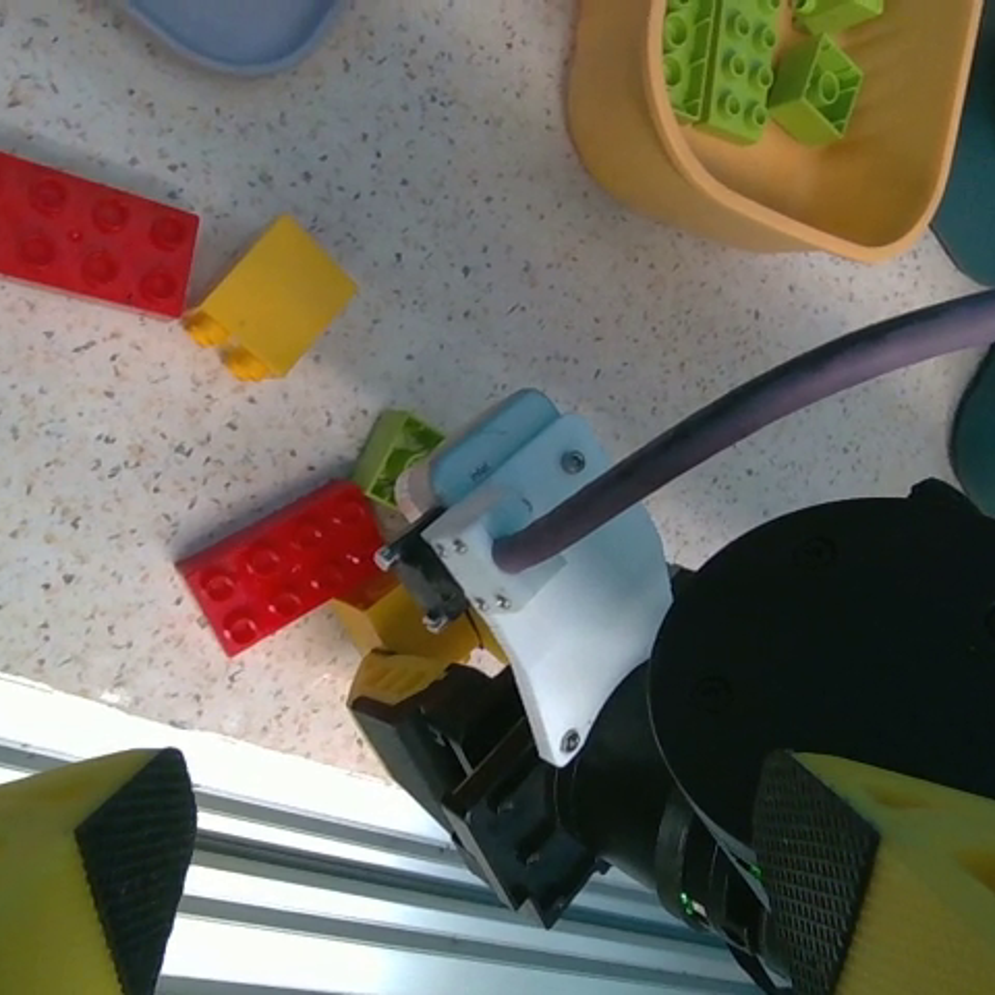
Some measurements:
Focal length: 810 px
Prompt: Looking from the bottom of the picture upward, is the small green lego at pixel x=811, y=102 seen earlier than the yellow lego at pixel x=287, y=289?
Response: no

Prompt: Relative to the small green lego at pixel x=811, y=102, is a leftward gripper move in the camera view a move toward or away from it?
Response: away from

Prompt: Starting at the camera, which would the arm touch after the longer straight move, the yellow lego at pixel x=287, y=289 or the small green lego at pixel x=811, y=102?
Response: the small green lego

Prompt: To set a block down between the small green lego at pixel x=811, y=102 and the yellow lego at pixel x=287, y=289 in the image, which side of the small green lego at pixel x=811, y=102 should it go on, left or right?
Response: left

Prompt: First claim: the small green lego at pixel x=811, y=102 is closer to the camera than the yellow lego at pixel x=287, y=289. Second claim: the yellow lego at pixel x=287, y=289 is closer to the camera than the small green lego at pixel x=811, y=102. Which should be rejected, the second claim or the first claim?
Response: the first claim

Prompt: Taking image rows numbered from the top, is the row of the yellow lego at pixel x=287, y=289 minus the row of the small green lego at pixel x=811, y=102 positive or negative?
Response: positive

